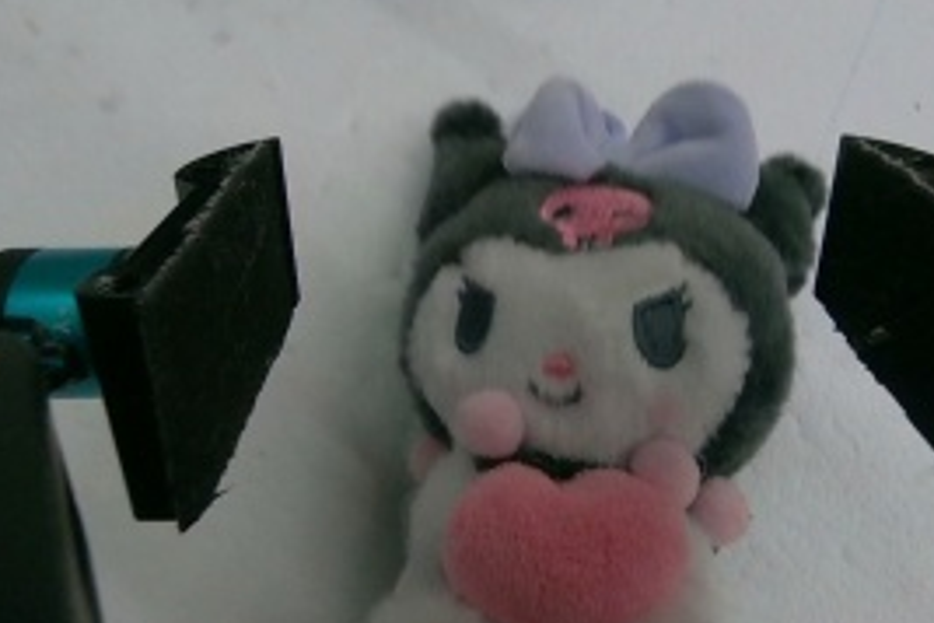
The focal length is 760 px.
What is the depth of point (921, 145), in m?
0.22
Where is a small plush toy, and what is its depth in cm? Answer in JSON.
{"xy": [617, 250], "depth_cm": 11.7}
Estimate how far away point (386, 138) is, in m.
0.19
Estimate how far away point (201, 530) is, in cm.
13.5
